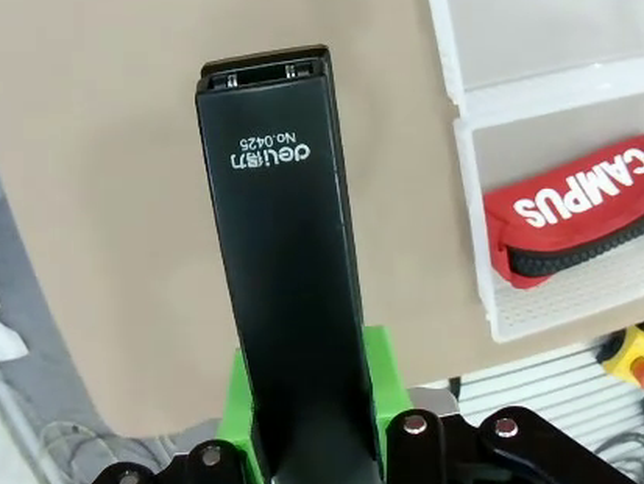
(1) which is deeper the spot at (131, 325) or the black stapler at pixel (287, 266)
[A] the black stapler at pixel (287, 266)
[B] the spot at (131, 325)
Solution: B
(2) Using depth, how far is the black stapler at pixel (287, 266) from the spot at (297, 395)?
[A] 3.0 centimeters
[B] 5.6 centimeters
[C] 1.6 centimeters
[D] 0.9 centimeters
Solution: A
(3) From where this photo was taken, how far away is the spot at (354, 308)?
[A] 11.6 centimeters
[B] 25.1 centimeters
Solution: A
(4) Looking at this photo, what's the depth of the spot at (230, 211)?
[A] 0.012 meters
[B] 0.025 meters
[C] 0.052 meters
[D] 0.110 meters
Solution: D
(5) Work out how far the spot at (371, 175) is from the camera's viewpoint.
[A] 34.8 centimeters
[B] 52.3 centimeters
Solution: B
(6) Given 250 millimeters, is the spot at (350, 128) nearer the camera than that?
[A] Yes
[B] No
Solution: B
